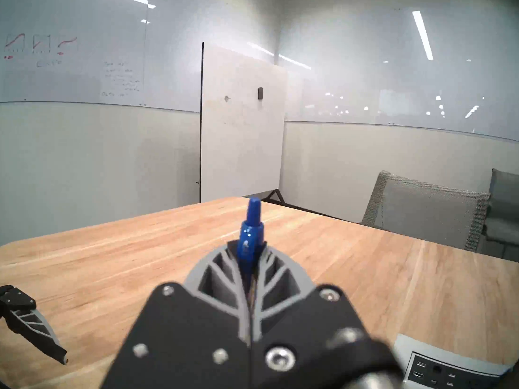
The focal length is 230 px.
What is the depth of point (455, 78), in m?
1.673
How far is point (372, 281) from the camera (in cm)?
46.4
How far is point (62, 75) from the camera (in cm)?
136.4
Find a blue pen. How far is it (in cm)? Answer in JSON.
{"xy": [247, 264], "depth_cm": 10.3}
